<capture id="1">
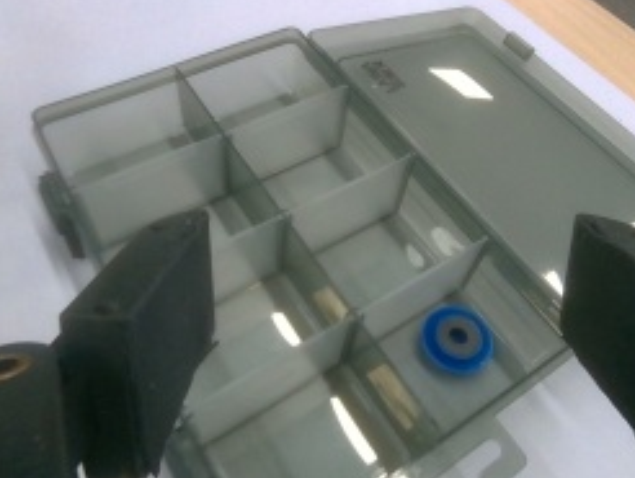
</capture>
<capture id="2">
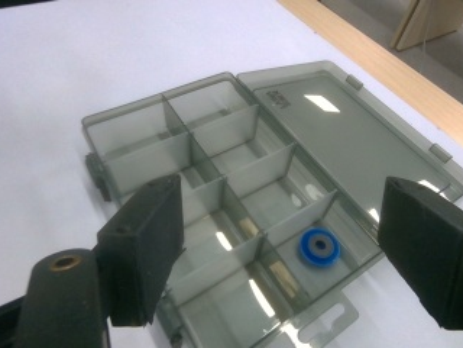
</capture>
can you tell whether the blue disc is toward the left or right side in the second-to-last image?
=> right
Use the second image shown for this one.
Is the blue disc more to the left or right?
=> right
